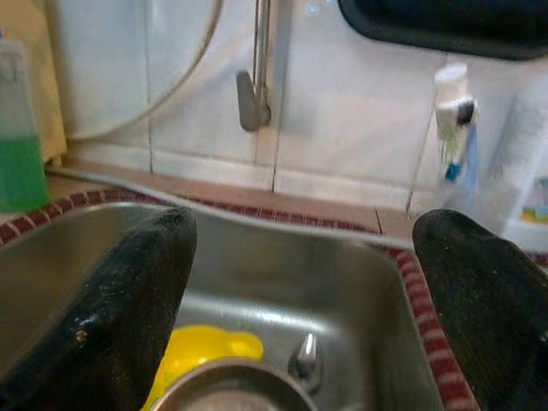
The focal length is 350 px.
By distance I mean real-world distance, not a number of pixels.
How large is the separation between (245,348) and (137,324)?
0.346 meters

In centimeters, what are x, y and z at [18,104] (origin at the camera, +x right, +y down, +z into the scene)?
(-25.4, -9.5, 34.0)

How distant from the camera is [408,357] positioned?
0.924 ft

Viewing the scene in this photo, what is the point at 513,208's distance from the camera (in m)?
0.381

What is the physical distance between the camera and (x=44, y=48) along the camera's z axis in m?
0.436

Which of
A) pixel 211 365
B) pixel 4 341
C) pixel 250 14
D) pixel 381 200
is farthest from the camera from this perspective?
pixel 381 200

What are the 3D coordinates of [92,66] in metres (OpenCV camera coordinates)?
(-0.255, -0.189, 0.483)

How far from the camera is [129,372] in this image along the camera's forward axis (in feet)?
0.203

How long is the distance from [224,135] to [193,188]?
88 mm

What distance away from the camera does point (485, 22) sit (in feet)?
1.185

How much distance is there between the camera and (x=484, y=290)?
6.9cm

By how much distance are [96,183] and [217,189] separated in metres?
0.166

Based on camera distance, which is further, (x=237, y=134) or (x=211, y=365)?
(x=237, y=134)

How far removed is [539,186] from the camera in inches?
14.34

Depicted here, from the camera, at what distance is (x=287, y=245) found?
1.395 feet

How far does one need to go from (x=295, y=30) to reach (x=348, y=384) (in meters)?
0.422

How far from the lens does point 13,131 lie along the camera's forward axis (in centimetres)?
34.2

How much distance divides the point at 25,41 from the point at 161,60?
0.154m

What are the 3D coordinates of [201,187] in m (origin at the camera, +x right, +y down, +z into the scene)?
(-0.103, -0.018, 0.496)

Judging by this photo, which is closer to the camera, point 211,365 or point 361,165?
point 211,365

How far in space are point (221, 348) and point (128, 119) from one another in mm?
344

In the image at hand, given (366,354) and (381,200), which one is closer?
(366,354)

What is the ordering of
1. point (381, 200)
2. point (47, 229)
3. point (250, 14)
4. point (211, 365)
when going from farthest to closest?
point (381, 200)
point (250, 14)
point (47, 229)
point (211, 365)
